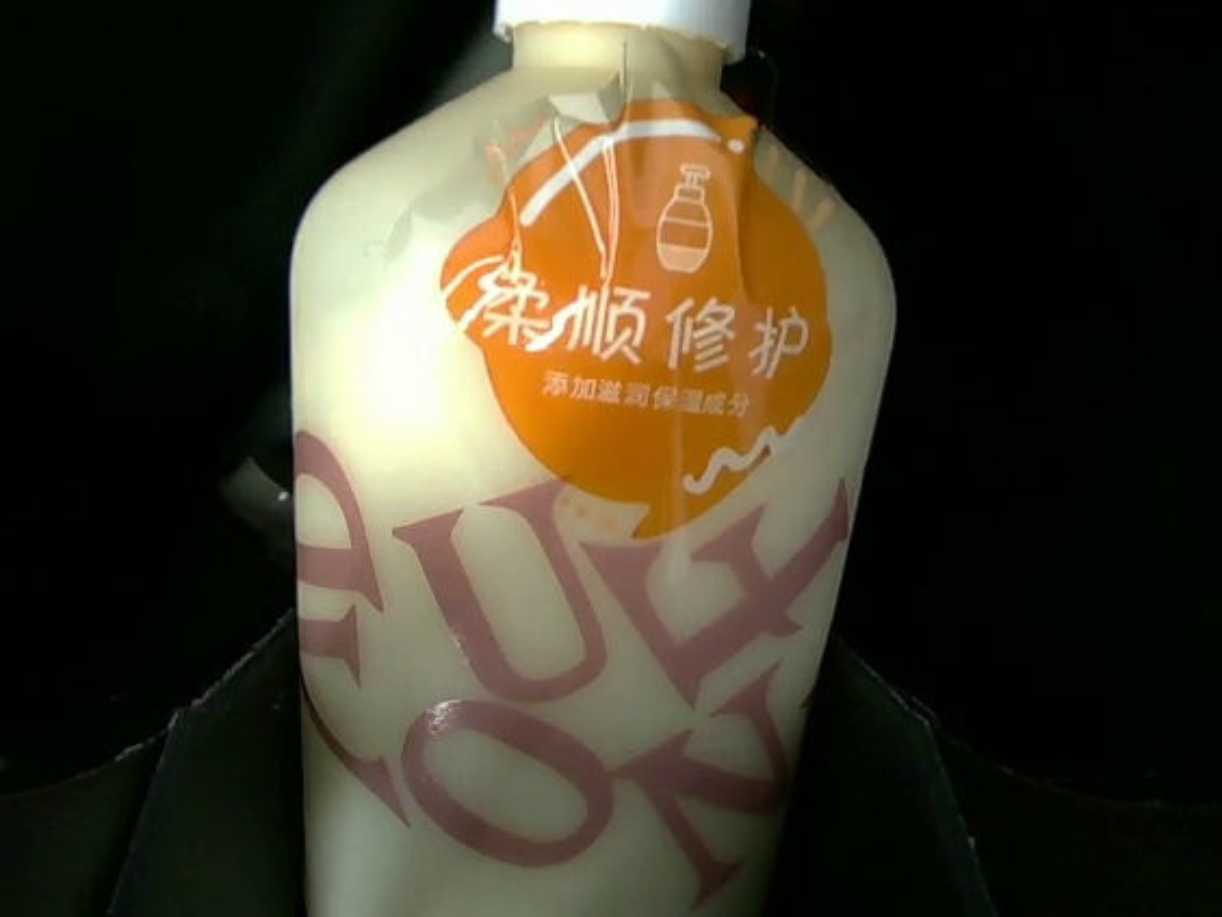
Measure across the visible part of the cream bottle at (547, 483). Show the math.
True size ≈ 6.5 cm
Opposite edges: (297, 483), (859, 483)
Size in the image = 859 − 297 = 562 px
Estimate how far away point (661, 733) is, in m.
0.090
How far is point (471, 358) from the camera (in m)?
0.084
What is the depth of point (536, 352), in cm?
8.3
